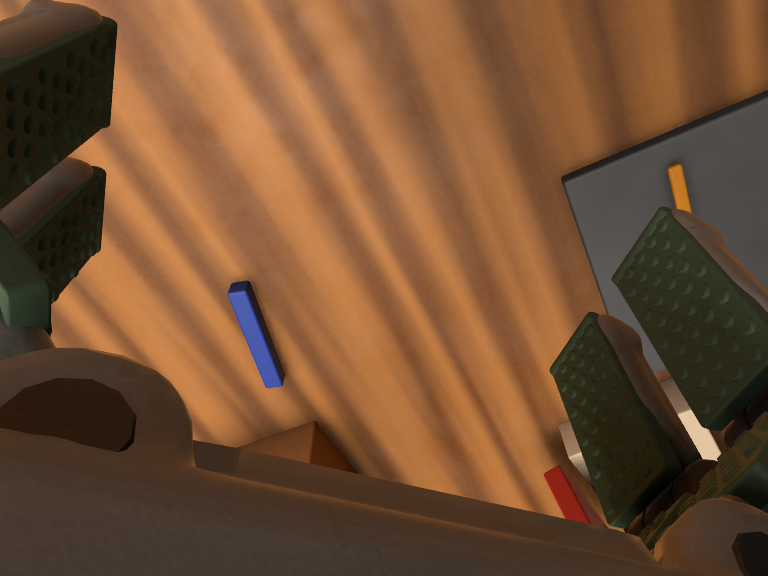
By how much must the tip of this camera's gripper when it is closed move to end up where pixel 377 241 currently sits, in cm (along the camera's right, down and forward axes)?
(-0.2, -1.7, 25.3)

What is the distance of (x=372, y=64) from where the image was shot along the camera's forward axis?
0.32 metres

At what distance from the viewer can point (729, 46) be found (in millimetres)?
312

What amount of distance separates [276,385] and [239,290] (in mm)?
87

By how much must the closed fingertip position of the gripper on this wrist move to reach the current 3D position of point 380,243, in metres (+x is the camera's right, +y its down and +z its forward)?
(0.000, -0.016, 0.254)

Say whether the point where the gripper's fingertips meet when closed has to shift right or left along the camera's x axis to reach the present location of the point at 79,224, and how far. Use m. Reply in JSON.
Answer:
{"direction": "left", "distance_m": 0.057}

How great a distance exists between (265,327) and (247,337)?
0.048 ft

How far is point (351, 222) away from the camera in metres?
0.37

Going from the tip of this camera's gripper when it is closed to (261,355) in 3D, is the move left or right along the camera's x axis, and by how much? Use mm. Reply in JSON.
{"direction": "left", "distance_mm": 86}

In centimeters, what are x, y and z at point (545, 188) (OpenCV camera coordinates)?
(10.0, -6.1, 36.0)

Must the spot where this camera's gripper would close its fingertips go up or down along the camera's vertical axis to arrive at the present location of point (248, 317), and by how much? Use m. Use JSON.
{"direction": "down", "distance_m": 0.034}

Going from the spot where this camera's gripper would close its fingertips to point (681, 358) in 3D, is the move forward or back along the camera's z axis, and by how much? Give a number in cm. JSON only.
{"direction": "back", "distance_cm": 2.1}

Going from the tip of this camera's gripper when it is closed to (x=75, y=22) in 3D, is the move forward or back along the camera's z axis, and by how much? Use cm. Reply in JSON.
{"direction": "back", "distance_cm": 3.4}

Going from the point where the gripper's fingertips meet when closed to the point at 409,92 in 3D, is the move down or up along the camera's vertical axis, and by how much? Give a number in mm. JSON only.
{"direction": "up", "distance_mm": 96}

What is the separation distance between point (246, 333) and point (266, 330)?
1.5 centimetres

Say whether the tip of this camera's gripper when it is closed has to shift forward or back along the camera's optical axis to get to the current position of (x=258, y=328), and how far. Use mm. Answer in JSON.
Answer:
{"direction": "forward", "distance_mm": 277}

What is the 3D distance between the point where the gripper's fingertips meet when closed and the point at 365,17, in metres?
0.22

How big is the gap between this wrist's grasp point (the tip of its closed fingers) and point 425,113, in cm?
22.4

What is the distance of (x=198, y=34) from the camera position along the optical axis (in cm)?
30.9

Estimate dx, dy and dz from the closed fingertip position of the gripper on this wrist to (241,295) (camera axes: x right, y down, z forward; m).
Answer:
(-0.093, 0.019, 0.261)
